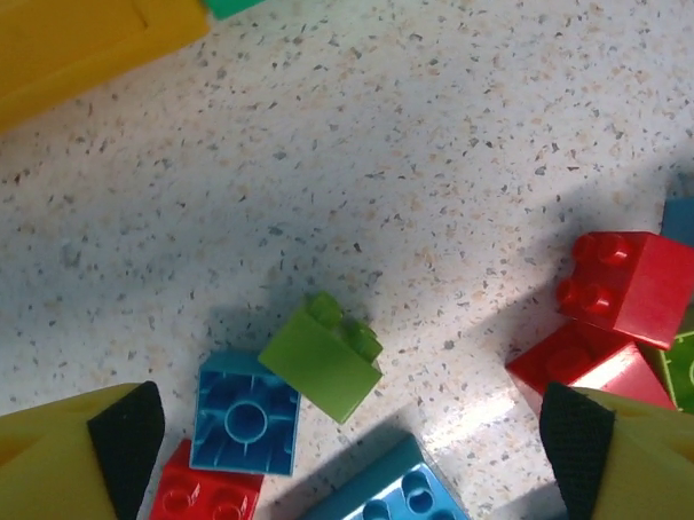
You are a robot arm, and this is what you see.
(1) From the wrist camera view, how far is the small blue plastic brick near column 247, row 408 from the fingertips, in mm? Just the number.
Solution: 61
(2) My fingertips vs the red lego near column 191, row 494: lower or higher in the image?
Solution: higher
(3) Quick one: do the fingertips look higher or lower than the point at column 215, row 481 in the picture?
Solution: higher
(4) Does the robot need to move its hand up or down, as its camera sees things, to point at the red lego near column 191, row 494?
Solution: down
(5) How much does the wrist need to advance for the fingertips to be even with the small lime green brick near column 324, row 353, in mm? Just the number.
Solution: 32
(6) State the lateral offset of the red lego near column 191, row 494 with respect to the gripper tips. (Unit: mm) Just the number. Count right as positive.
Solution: -50
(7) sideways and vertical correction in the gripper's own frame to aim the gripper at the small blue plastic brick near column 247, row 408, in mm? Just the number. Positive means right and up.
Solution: [-33, -38]
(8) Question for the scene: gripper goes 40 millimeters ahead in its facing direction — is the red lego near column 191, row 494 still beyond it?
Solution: no
